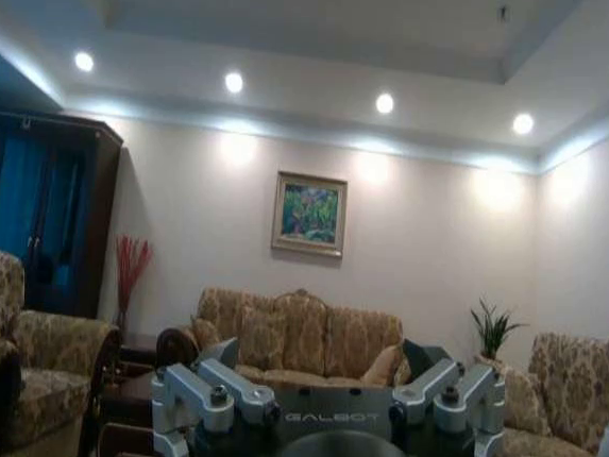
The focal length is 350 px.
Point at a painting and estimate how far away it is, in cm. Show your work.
Position in the image: (309, 213)
Opposite edges: (274, 211), (344, 218)
Apparent span = √((344 - 274)² + (218 - 211)²) = 70 px
True span ≈ 77.3 cm
Depth = focal length × true span / apparent span = 350 × 77.3 / 70 = 386.5 cm
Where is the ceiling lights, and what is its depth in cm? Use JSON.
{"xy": [386, 103], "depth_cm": 349.9}
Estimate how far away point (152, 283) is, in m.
3.692
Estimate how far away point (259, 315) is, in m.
3.293
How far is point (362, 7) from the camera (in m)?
2.631
